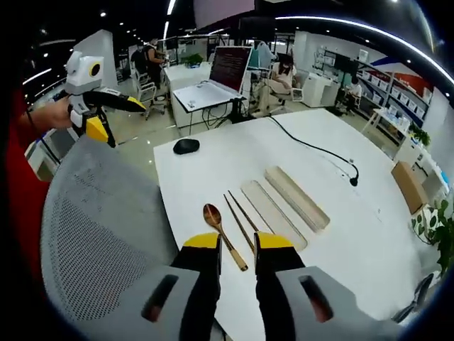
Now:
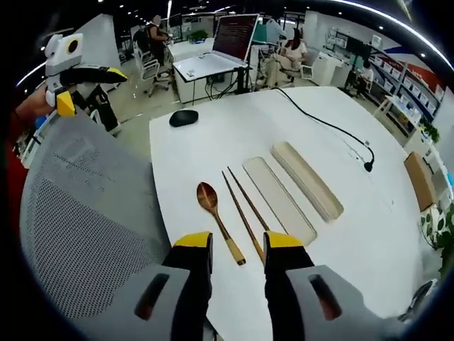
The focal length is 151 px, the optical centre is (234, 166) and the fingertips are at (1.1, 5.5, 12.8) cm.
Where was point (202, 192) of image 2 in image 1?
[208, 212]
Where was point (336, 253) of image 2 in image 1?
[326, 259]
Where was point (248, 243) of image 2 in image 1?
[249, 252]
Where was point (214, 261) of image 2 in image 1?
[222, 264]
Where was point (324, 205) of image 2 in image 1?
[312, 218]
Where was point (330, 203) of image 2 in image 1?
[318, 216]
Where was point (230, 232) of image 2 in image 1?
[234, 244]
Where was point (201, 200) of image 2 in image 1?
[207, 219]
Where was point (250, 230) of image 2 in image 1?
[250, 242]
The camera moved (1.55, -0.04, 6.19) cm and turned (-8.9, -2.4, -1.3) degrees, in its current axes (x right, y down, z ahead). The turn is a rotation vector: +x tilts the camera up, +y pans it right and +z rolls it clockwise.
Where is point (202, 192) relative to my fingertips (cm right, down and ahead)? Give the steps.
Match in image 1: (208, 212)
Lens distortion: too large to triangulate
Depth by eye ≈ 30.1 cm
Right of the camera ≈ -6.5 cm
Down from the camera ≈ 5.4 cm
From the fingertips = (right, down, depth) − fingertips = (-6.5, 5.4, 30.1) − (1.1, 5.5, 12.8) = (-7.6, -0.1, 17.3) cm
Would closing now pinch that exact spot? no
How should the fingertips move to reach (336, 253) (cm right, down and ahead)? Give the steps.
Match in image 1: (326, 259)
Lens distortion: too large to triangulate
Depth by eye ≈ 22.8 cm
Right of the camera ≈ 22.2 cm
Down from the camera ≈ 18.8 cm
From the fingertips = (right, down, depth) − fingertips = (22.2, 18.8, 22.8) − (1.1, 5.5, 12.8) = (21.1, 13.3, 10.0) cm
Would closing now pinch that exact spot? no
